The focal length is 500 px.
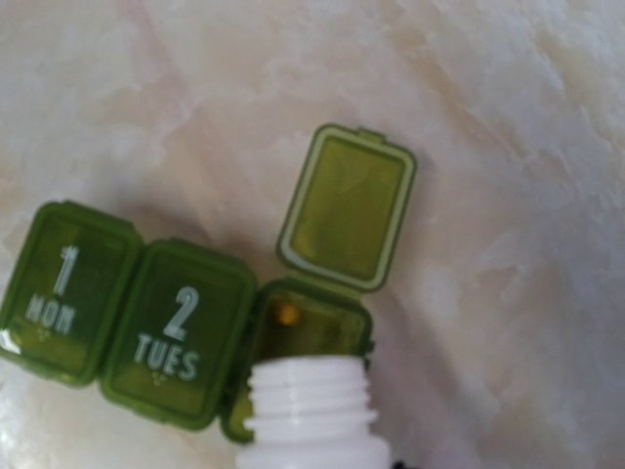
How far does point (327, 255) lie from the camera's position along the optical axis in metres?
0.124

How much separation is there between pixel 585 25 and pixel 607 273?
0.320 feet

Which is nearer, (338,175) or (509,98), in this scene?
(338,175)

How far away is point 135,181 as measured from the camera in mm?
141

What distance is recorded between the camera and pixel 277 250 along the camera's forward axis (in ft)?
0.401

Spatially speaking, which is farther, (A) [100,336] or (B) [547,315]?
(B) [547,315]

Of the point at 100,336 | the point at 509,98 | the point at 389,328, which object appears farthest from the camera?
the point at 509,98

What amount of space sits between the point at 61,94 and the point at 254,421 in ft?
0.384

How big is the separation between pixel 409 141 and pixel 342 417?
95 millimetres

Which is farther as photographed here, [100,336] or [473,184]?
[473,184]

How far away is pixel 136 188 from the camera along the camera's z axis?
14.1 cm

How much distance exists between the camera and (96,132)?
0.468ft

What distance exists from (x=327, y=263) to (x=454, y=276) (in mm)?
46

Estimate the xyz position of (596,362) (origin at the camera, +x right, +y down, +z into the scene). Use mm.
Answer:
(94, 42, 146)

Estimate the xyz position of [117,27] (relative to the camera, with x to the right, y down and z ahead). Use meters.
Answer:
(-0.062, -0.068, 0.150)

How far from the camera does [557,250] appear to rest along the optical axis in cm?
15.2

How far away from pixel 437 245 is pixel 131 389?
0.094 meters

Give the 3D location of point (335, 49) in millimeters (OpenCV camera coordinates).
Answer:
(9, -60, 157)

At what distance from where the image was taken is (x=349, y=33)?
159mm

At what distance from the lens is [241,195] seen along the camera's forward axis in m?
0.144

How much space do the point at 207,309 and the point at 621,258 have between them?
0.452 feet

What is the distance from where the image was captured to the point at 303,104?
0.152 m

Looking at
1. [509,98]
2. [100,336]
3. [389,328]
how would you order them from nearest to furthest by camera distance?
1. [100,336]
2. [389,328]
3. [509,98]
